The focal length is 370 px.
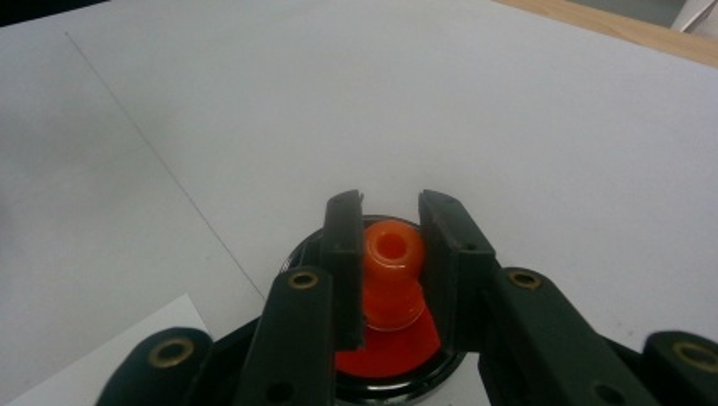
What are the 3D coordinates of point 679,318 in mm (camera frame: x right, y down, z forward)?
(112, 41, 127)

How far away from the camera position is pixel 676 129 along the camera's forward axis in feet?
0.642

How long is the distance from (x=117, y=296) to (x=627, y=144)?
0.246 metres

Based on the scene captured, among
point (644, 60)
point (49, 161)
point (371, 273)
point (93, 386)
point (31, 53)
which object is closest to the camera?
point (371, 273)

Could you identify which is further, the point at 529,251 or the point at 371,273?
the point at 529,251

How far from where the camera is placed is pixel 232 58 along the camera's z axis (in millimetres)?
263

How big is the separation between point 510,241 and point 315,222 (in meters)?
0.082

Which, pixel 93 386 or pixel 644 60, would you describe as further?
pixel 644 60

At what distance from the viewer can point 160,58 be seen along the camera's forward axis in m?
0.267

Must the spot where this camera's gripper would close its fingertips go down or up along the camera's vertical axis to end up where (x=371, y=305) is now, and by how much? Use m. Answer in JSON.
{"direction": "down", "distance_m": 0.020}

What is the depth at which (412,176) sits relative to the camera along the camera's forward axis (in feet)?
0.584

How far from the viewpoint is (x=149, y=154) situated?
0.645 ft

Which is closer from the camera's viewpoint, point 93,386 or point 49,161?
point 93,386

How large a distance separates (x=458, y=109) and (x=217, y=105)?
0.474ft

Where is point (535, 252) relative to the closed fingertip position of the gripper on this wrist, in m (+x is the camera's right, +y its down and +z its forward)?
(0.062, 0.014, 0.035)

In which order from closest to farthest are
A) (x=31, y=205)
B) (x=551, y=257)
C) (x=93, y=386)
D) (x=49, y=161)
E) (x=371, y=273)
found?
1. (x=371, y=273)
2. (x=93, y=386)
3. (x=551, y=257)
4. (x=31, y=205)
5. (x=49, y=161)

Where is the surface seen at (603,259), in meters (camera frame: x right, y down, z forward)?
(0.097, 0.023, 0.144)

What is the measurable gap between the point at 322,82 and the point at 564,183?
0.154 metres

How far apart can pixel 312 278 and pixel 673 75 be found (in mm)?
279

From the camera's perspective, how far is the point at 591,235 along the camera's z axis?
15.2 centimetres

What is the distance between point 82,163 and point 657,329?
10.49 inches

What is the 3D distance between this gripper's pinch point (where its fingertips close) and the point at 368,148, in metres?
0.089

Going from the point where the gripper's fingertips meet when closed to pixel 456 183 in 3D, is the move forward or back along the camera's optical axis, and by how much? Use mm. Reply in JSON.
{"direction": "forward", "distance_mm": 62}

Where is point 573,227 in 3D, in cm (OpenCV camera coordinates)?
(9.1, 1.1, 15.5)

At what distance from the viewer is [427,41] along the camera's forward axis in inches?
10.67

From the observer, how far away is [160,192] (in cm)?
17.8

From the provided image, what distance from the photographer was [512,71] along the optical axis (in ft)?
0.784
